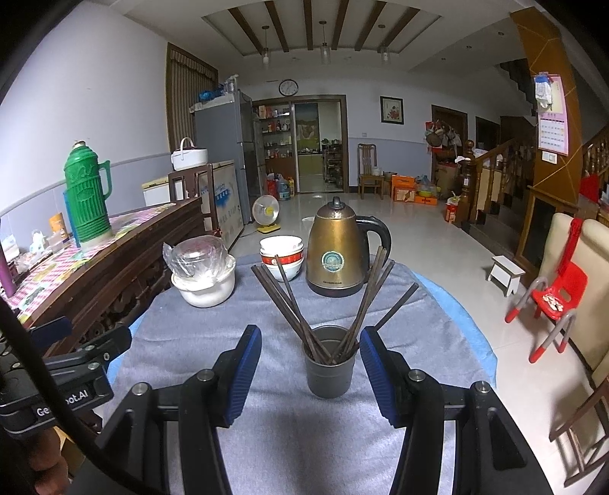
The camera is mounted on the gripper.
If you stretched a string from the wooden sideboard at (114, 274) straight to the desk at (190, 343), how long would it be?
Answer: 28.8 centimeters
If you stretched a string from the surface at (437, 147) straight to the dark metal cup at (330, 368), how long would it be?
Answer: 524.8 centimeters
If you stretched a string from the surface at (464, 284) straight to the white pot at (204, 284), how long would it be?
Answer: 184.4 centimeters
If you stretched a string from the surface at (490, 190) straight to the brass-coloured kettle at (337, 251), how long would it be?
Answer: 313.8 centimeters
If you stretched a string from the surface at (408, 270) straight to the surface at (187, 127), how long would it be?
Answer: 297.1 centimeters
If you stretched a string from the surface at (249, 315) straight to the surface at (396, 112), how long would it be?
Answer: 486.0 centimeters
